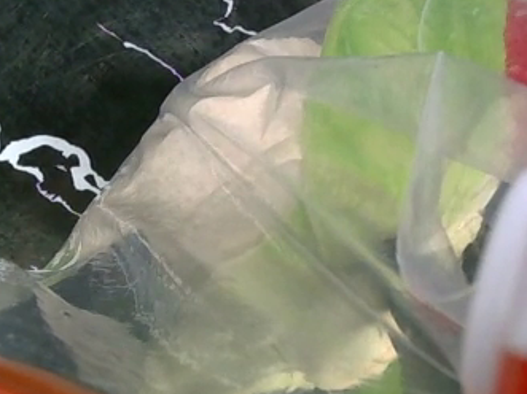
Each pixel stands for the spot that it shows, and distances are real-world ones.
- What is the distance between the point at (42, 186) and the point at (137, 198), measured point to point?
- I get 3 centimeters.
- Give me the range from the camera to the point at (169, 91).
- It's about 21 centimeters away.
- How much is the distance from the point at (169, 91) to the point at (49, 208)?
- Best guess: 6 centimeters.
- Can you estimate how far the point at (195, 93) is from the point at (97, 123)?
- ~3 centimeters
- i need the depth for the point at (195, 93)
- Maybe 21 centimeters.
